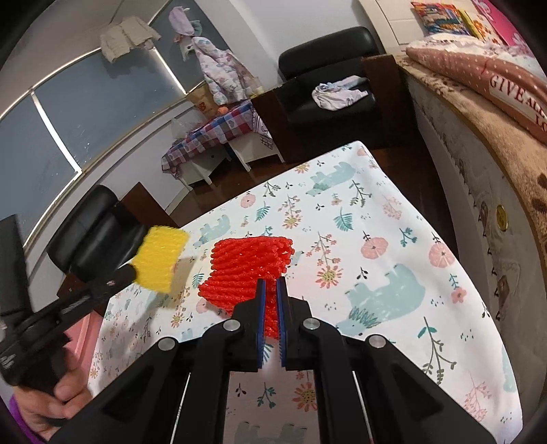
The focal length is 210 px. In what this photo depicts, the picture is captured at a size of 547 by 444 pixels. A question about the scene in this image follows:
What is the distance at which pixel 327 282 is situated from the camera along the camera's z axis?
6.09 inches

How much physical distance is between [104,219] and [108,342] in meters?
1.513

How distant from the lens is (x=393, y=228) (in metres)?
0.151

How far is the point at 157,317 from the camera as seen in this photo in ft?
0.730

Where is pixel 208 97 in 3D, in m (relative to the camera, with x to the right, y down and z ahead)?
(-0.557, -1.178, 1.514)

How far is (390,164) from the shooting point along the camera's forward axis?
0.926 meters

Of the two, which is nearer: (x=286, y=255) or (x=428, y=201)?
(x=286, y=255)

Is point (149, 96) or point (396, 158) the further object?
point (149, 96)

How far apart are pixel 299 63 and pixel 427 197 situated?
1.333 m

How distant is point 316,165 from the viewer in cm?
26.1

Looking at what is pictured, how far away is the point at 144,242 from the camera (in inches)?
8.31

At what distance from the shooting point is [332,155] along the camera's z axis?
0.258 meters

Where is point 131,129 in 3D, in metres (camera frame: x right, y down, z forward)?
(-1.413, -1.028, 1.585)

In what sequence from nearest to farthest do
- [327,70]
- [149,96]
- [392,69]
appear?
[392,69] → [327,70] → [149,96]

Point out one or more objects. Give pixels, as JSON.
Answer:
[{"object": "red foam net", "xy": [250, 270]}]

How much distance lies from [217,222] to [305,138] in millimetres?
1112

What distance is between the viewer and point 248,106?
120.4 centimetres

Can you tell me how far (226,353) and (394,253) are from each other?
133mm
